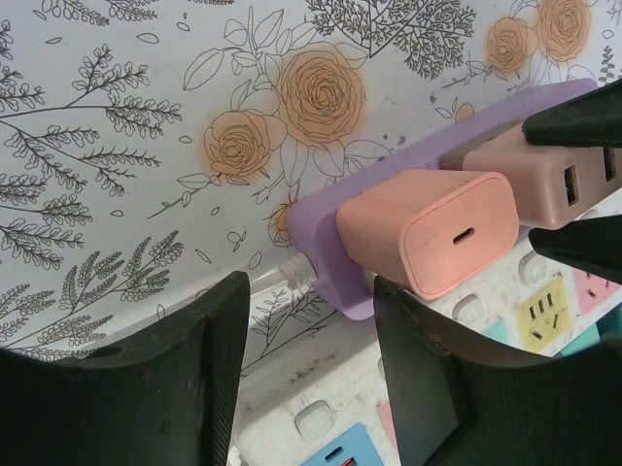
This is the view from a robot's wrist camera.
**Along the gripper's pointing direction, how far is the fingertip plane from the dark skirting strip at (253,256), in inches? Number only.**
Not found

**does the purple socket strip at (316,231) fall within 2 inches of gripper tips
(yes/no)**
Yes

